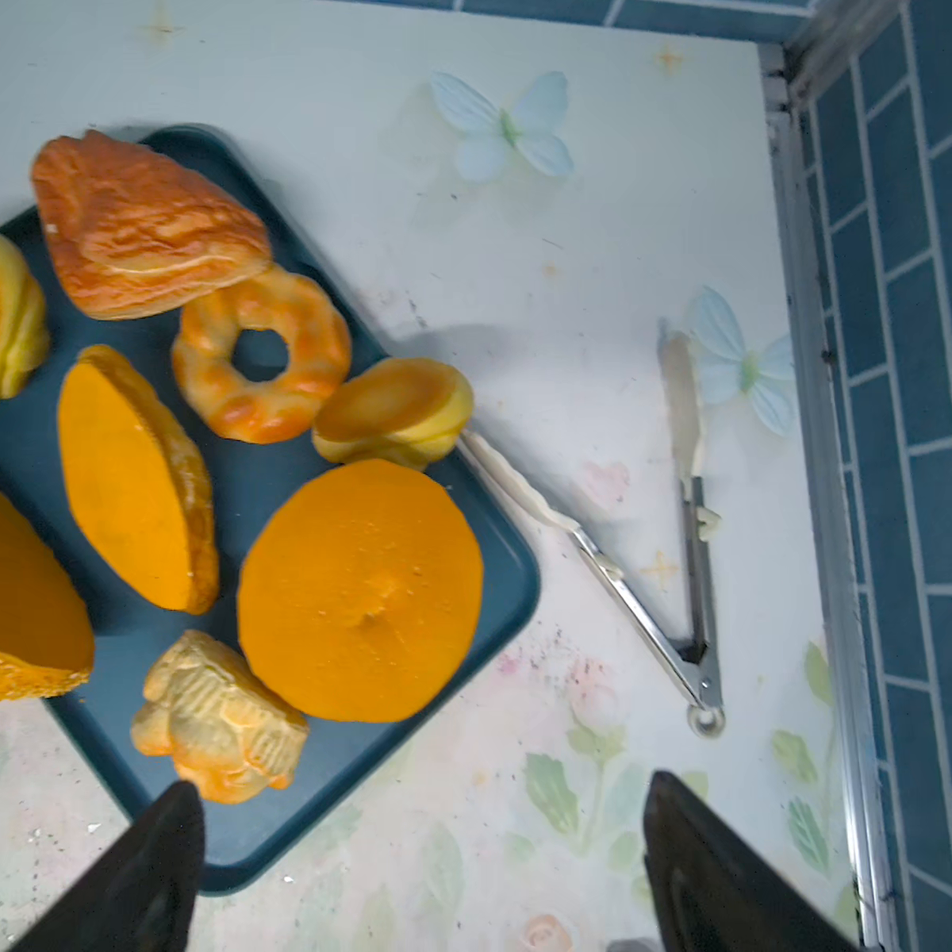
Looking at this frame, how far are the fingertips from the dark blue tray at <8, 441>, in inches?

The gap is 14 inches.

